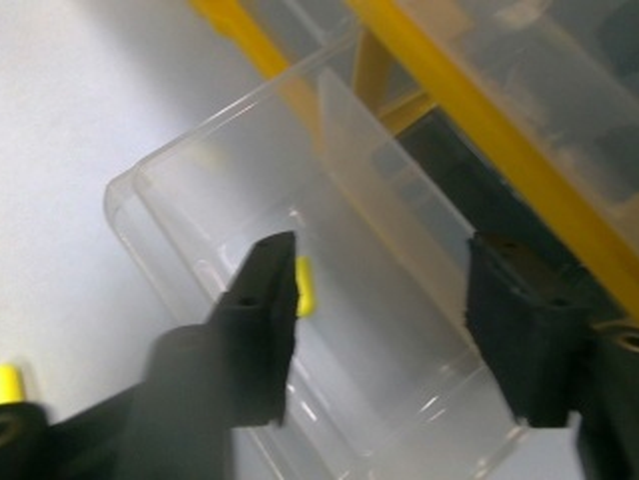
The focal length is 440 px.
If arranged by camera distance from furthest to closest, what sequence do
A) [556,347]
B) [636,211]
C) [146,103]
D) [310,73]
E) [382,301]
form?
1. [146,103]
2. [382,301]
3. [310,73]
4. [636,211]
5. [556,347]

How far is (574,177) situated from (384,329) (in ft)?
0.420

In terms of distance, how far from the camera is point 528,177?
10.6 centimetres

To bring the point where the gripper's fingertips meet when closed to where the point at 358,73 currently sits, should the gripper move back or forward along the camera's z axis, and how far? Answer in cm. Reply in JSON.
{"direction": "forward", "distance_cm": 4.1}

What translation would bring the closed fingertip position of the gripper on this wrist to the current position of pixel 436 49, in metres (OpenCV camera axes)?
(0.016, -0.058, 0.003)

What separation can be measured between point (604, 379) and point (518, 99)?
0.235 feet

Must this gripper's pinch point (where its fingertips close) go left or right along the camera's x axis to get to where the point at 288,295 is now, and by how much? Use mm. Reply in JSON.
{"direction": "left", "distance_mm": 22}

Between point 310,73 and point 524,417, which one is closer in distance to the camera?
point 524,417

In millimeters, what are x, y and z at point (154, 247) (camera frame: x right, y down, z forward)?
(-82, 3, 223)

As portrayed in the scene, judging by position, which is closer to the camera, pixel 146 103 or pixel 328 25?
pixel 328 25

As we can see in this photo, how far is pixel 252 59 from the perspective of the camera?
0.241 metres

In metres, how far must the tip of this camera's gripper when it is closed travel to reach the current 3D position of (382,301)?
0.106

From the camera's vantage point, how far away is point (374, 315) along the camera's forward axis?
21.2 centimetres

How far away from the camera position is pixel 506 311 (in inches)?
3.06

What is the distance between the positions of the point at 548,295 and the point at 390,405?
5.73 inches

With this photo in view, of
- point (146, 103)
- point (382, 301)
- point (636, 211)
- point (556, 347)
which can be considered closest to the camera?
point (556, 347)

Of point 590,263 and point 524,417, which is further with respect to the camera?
point 590,263

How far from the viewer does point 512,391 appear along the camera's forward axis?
7.7cm

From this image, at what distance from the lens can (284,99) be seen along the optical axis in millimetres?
136

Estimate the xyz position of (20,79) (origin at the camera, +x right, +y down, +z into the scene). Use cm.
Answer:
(-16.8, -9.1, 25.4)

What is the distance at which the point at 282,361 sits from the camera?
0.082 m

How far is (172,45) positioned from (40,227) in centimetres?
12.6

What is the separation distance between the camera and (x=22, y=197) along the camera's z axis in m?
0.232

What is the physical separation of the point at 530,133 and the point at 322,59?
68 mm

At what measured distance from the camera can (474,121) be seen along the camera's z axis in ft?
0.371

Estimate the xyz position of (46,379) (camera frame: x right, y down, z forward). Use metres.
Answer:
(-0.125, 0.064, 0.206)
